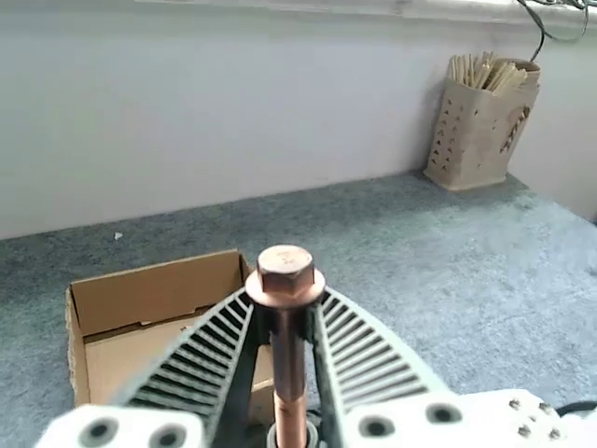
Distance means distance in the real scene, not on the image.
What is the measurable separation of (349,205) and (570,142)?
0.570 m

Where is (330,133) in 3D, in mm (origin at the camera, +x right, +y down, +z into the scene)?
(46, -129, 597)

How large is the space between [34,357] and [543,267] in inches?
22.39

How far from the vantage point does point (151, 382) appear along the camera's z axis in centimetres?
8.7

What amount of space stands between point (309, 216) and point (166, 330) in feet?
0.840

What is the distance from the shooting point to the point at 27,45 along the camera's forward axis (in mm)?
383

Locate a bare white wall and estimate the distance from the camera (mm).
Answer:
(234, 112), 512 mm

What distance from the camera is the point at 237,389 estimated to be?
9.2 centimetres

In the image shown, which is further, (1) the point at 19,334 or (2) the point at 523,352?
(2) the point at 523,352

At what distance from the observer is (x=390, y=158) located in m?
0.679

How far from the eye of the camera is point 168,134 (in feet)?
1.604

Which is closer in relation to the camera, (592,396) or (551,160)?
(592,396)

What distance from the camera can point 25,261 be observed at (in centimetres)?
43.9

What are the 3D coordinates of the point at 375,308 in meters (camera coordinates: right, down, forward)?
(0.081, 0.088, 0.444)

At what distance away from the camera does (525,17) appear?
61.3cm

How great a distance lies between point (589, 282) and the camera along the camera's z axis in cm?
52.6

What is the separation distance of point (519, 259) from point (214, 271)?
0.397m

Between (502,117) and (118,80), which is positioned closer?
(118,80)
